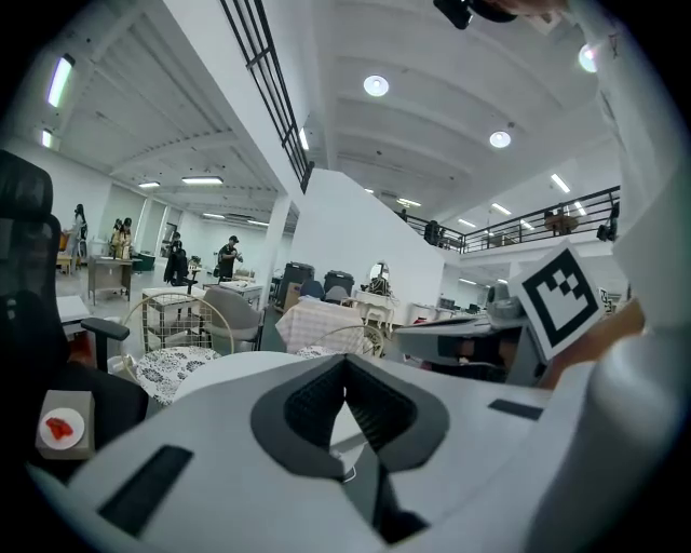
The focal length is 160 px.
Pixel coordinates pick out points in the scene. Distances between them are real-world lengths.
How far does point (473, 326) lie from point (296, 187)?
3836mm

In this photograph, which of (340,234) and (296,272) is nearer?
(296,272)

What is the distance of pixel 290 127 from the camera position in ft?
7.704

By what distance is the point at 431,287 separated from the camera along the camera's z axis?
3.965 m

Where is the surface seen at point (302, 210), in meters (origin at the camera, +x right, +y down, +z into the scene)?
(-1.044, -1.647, 3.837)

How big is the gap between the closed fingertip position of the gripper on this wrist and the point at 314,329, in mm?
1280

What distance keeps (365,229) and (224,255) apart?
11.762 ft

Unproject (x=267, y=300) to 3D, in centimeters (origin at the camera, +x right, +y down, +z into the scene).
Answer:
(-156.8, 50.3, 310.1)

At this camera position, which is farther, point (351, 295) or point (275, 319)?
point (351, 295)

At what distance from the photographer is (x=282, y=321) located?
4.226 ft

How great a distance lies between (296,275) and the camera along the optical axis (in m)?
3.048

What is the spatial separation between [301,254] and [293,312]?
2.675 m

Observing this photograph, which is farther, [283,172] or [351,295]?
[351,295]

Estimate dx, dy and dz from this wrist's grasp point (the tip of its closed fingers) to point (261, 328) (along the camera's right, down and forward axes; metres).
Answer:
(-0.666, 0.368, 1.072)

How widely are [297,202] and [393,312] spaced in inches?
131.65

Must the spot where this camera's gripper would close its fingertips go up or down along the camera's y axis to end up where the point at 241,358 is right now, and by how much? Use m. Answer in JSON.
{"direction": "down", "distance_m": 0.229}

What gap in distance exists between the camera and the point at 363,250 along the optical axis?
3.860 metres

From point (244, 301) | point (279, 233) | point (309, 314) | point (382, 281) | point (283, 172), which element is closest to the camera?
point (244, 301)

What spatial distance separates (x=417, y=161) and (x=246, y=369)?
7.174 metres

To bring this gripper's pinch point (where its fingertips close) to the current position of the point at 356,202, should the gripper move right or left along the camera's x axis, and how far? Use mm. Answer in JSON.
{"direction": "right", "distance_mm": 294}

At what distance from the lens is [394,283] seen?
12.744 feet

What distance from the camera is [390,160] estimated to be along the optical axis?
17.588 ft

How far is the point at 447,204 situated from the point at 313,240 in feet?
21.701

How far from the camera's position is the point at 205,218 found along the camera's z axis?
193.35 inches

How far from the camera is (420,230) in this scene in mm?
5849

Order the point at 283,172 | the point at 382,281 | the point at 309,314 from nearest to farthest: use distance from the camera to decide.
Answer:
the point at 309,314 → the point at 283,172 → the point at 382,281

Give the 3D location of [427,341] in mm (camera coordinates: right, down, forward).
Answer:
(75, 61, 135)
